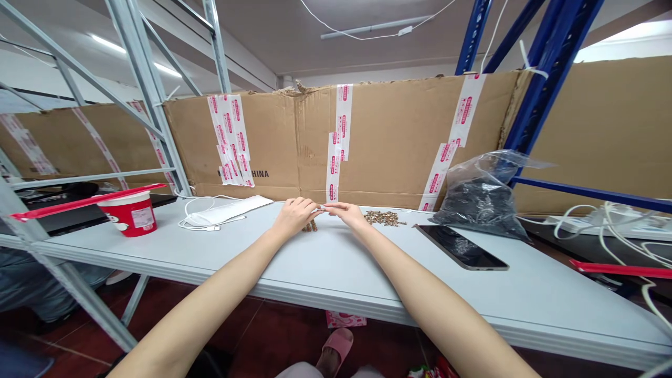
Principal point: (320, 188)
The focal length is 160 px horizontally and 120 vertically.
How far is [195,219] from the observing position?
47.0 centimetres

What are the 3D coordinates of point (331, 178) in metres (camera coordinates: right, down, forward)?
(0.040, -0.046, 0.582)

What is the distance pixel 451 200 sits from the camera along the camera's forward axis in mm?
453

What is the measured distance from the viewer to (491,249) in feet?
1.079

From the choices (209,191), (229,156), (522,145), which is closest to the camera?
(522,145)

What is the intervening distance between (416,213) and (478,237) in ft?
0.529

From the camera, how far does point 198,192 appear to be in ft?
2.430

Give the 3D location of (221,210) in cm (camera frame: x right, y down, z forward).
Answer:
(-31.9, 9.2, 53.1)

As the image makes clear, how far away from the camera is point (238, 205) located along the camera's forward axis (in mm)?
570

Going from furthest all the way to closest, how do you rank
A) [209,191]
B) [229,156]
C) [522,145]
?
1. [209,191]
2. [229,156]
3. [522,145]

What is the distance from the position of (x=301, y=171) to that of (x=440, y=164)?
44.6 centimetres

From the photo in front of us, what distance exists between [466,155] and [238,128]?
733 mm

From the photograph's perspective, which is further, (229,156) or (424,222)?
(229,156)

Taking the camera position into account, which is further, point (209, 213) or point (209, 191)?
point (209, 191)

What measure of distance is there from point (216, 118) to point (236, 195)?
1.259 feet

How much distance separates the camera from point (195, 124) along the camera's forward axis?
1.956ft

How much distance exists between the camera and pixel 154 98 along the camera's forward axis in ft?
1.863

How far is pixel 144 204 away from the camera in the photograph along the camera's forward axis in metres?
0.407

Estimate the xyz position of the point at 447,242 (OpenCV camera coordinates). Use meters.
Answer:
(0.375, 0.209, 0.481)

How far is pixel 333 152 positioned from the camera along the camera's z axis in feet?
1.782

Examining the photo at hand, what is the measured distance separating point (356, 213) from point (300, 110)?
17.81 inches

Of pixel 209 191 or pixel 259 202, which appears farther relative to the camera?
pixel 209 191

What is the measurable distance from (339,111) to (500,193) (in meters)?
0.500
